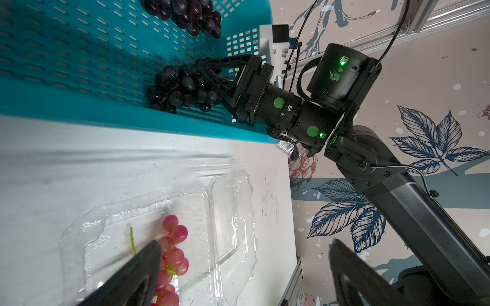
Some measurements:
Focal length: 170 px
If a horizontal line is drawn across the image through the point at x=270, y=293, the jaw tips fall above it.
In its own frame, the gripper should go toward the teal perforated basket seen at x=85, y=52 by 15.2cm to the left and 9.1cm up.
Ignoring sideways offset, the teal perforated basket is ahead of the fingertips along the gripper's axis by 12.4cm.
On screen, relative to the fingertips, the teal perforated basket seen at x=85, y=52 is higher.
